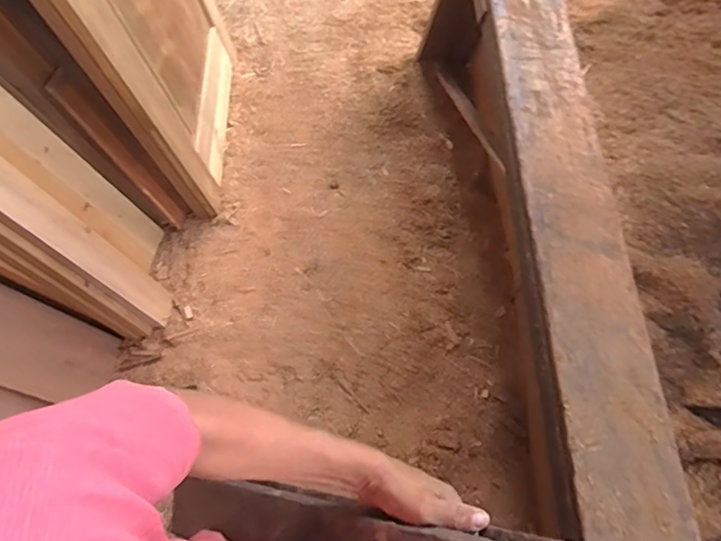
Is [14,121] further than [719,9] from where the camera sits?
No

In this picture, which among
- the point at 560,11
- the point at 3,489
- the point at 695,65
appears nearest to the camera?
the point at 3,489

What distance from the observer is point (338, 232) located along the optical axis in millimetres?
1736

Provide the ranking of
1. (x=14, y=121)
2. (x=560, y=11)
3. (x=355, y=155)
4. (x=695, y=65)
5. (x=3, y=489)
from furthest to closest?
(x=355, y=155) > (x=695, y=65) > (x=560, y=11) > (x=14, y=121) > (x=3, y=489)

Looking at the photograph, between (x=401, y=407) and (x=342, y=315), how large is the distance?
31.2 cm

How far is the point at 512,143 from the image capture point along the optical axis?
1.121 m

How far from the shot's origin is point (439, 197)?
174.2cm

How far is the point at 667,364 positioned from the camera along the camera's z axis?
134.6 centimetres

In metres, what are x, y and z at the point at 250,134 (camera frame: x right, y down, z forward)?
(-0.388, -0.477, 1.838)

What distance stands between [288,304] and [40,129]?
30.74 inches

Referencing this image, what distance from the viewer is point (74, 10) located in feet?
3.516

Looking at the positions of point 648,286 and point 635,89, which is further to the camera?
point 635,89

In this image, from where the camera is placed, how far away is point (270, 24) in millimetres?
2100

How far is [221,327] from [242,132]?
0.727 meters

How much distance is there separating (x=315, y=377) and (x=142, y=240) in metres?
0.654

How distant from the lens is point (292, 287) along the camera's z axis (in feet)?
5.263

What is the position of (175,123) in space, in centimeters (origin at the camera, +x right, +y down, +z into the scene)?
(-51.7, -40.9, 145.0)

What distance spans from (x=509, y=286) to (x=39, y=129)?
4.310ft

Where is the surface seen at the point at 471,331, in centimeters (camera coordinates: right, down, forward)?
(32.0, 17.6, 155.4)

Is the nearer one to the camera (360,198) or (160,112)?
(160,112)

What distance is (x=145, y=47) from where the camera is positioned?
1.332 meters

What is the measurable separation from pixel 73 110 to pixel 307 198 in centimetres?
74.7

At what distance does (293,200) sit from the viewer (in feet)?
5.791
